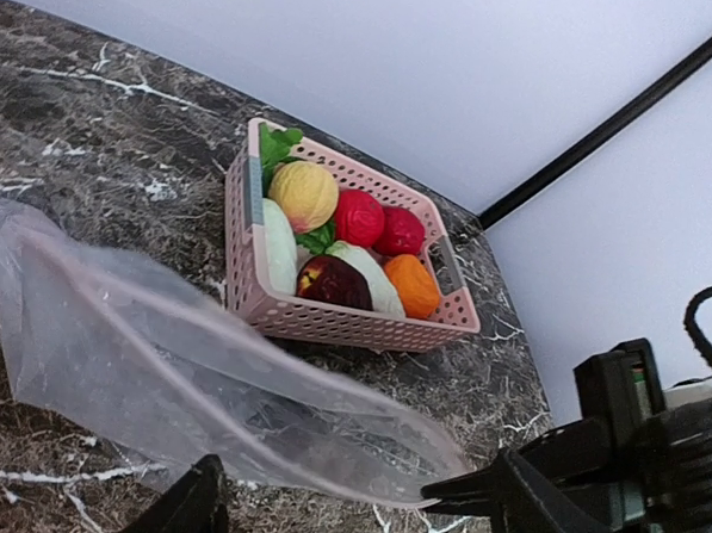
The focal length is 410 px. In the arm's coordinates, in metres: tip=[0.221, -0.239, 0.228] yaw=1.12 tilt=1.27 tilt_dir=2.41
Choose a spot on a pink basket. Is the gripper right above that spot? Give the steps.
Pink basket: at (279, 315)
Where the gripper would land: (143, 508)
Offset right in the picture ≈ 0.064 m
Offset up in the picture ≈ 0.164 m
Picture right, in the arm's axes = (cos(yaw), sin(yaw)) = (cos(1.12), sin(1.12)) = (0.436, 0.900)
Picture up, in the arm's axes = (-sin(yaw), cos(yaw)) = (-0.900, 0.436)
Move = offset right · picture right + offset up · picture up = 0.064 · (0.436, 0.900) + 0.164 · (-0.900, 0.436) = (-0.120, 0.129) m
Target = tip + move = (0.221, -0.239) + (-0.120, 0.129) = (0.101, -0.110) m
Distance to move = √((-0.120)² + 0.129²) = 0.176 m
Lined up (within 0.02 m)? 0.176 ≥ 0.02, so no
